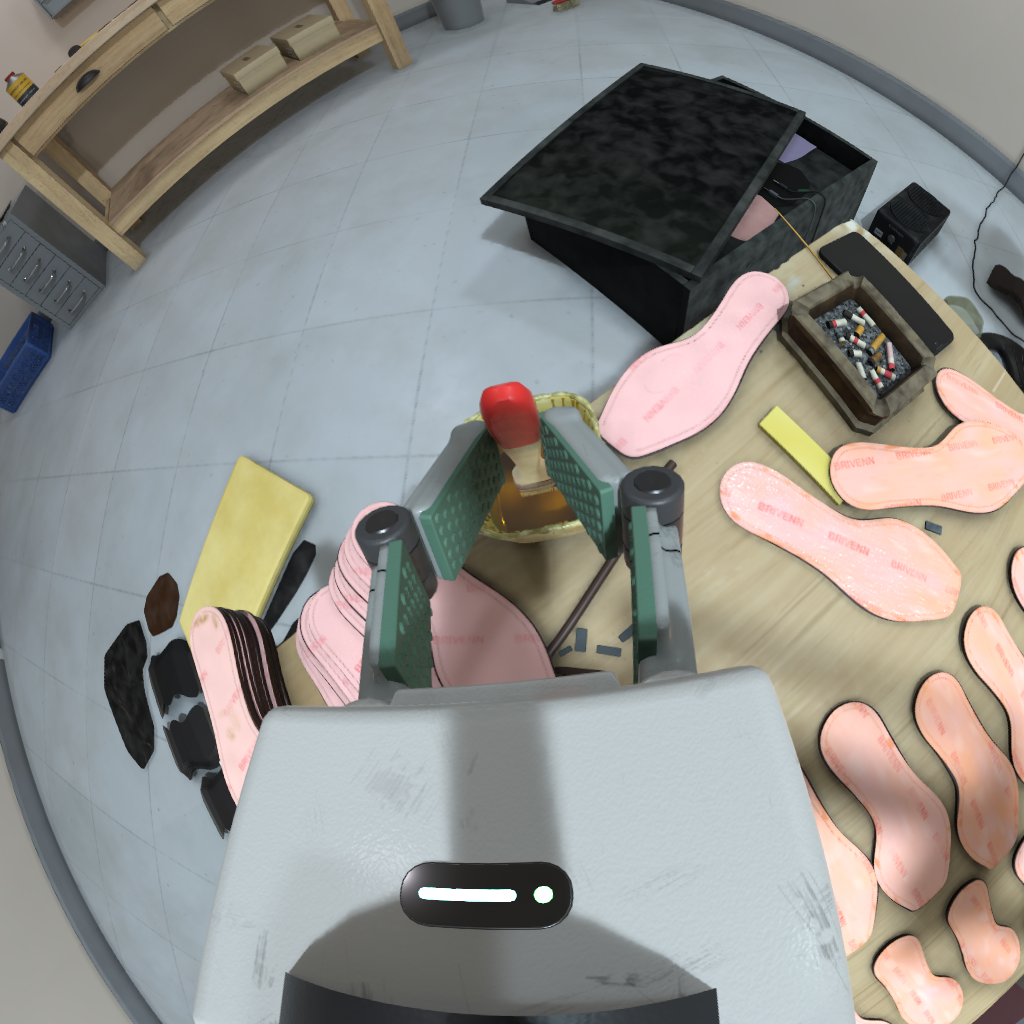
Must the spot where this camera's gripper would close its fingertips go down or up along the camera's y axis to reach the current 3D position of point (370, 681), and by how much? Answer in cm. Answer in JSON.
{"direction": "down", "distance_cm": 5.1}

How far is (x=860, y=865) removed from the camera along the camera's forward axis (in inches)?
9.97

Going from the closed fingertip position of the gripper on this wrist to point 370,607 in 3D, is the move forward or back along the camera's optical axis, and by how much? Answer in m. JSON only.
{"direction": "back", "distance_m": 0.048}

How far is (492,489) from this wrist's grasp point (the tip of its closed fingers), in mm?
13

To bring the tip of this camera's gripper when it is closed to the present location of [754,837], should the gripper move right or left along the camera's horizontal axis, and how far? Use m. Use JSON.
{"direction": "right", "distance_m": 0.023}

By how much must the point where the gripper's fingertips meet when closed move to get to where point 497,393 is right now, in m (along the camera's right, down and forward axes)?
(-0.007, -0.013, -0.036)

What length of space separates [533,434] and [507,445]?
11mm

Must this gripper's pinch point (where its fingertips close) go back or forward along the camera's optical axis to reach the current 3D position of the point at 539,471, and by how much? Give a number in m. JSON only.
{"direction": "forward", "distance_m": 0.056}

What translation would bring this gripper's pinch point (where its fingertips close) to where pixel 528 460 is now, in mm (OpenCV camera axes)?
(3, -3, 29)

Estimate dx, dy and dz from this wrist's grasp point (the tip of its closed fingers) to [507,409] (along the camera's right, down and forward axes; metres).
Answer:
(-0.004, -0.010, -0.033)

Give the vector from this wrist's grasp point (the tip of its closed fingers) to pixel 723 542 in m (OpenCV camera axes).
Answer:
(0.162, 0.041, 0.198)

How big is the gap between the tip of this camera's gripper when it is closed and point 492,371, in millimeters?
778

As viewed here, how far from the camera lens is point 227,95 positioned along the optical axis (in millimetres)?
1268

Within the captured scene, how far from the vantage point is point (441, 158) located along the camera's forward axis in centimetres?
111.5

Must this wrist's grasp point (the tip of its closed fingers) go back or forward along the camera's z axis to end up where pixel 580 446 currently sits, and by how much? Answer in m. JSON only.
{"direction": "back", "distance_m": 0.025}

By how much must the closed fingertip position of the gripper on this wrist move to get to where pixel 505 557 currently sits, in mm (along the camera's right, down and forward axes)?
(-8, 53, 231)

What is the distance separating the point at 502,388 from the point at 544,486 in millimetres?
132

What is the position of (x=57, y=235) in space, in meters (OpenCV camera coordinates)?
(-1.944, -1.182, 1.181)

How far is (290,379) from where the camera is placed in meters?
1.004
